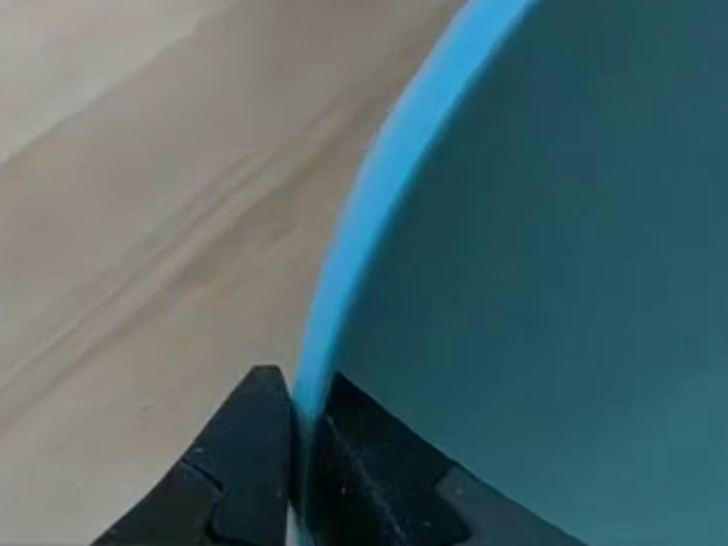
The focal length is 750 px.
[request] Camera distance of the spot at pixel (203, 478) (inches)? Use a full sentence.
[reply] The spot at pixel (203, 478) sits 2.7 inches from the camera.
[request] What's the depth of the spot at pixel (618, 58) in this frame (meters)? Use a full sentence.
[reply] The estimated depth of the spot at pixel (618, 58) from the camera is 0.112 meters.
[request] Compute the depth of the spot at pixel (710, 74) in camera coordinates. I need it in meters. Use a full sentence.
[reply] In this image, the depth of the spot at pixel (710, 74) is roughly 0.120 meters.
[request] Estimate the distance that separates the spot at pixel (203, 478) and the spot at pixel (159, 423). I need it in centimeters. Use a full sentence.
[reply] The estimated distance from the spot at pixel (159, 423) to the spot at pixel (203, 478) is 18.5 centimeters.
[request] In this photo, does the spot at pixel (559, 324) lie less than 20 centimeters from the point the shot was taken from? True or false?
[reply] true
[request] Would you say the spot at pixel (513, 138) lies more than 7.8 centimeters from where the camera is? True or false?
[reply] true
